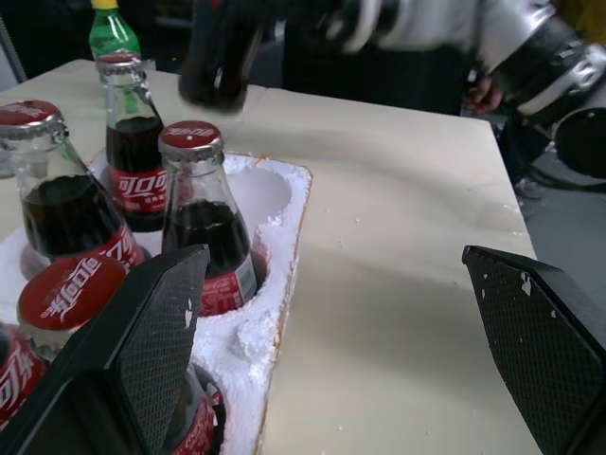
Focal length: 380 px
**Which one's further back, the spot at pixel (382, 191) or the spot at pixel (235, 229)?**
I think the spot at pixel (382, 191).

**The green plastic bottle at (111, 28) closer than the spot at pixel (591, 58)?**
no

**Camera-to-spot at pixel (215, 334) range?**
Depth: 187 millimeters.

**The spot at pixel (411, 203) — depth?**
That's 445 millimeters.

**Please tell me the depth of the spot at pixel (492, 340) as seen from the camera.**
Approximately 90 millimeters.

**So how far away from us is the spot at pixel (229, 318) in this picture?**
The spot at pixel (229, 318) sits about 195 millimeters away.

